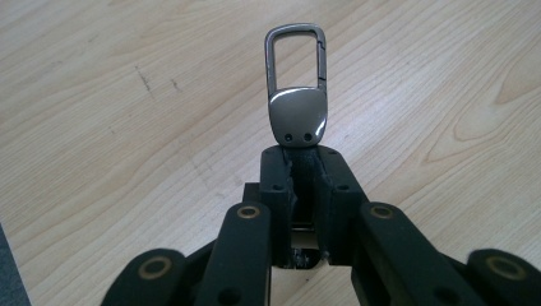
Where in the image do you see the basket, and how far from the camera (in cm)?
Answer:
Not in this picture
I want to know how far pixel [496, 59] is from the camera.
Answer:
21.1 cm
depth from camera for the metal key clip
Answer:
10.5 cm
